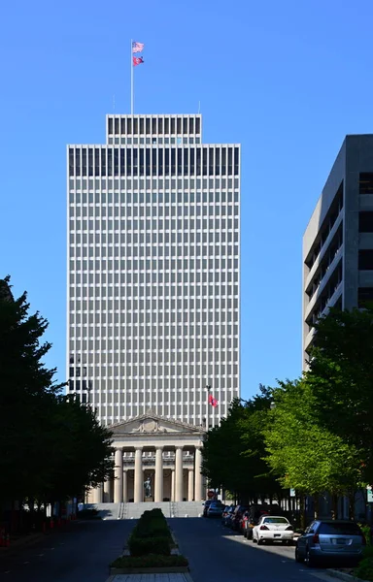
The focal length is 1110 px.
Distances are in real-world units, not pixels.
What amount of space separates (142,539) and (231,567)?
3.91 metres

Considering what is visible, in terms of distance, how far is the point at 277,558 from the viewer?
43.8 metres

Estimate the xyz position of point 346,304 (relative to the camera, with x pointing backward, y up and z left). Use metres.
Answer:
(-78.50, -0.92, -11.26)

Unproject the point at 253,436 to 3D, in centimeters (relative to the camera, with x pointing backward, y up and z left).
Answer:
(-7838, -1022, -468)

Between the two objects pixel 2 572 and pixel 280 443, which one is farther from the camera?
pixel 280 443

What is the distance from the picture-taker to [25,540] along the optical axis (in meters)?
60.7

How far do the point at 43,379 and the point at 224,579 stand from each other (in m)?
15.6

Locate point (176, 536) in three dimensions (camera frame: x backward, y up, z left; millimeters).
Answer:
(-68562, -15158, 628)

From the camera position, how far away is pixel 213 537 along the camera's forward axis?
66.2 meters

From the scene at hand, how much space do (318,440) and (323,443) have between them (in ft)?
6.89

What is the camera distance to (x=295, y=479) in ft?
189

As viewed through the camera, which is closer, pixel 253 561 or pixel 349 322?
pixel 349 322

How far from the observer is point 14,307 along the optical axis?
42812 mm

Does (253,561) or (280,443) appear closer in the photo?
(253,561)

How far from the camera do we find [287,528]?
54906mm

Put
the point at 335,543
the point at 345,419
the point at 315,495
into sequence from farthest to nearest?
the point at 315,495
the point at 335,543
the point at 345,419

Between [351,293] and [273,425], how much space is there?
14.6 metres

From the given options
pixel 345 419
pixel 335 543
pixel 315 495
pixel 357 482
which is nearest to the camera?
pixel 345 419

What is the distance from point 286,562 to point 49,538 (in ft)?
93.0

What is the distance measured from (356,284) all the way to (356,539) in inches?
1678

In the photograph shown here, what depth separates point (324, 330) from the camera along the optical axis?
105 ft

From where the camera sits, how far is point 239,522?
74.0 m

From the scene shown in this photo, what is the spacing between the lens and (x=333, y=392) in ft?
112
